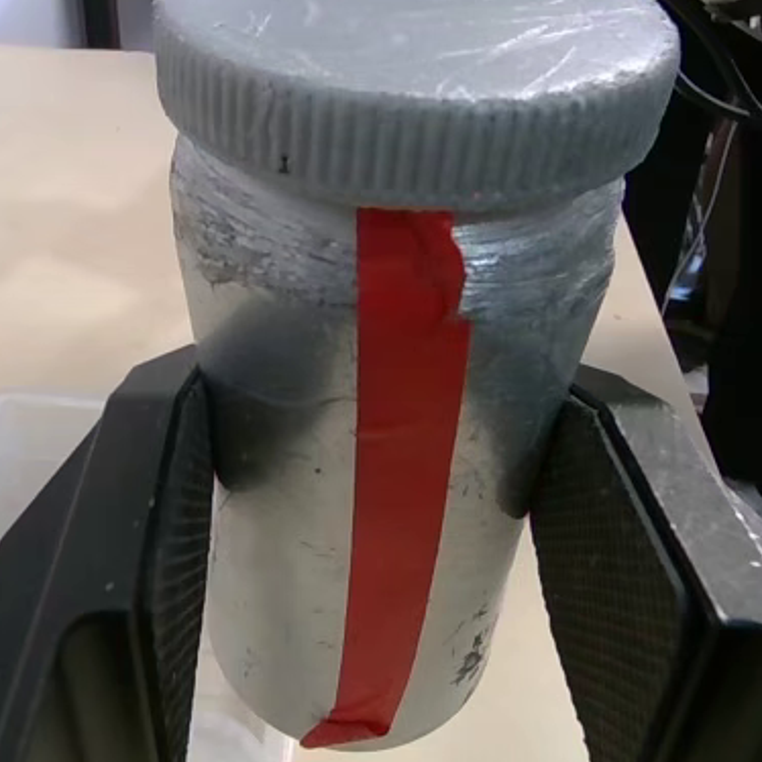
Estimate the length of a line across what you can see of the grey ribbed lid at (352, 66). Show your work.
True span: about 4.3 cm
Endpoints: (158, 61), (673, 76)
Apparent span = sqrt((673 - 158)^2 + (76 - 61)^2) = 515 px
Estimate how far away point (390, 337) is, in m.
0.067
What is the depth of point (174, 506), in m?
0.069
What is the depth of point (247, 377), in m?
0.076
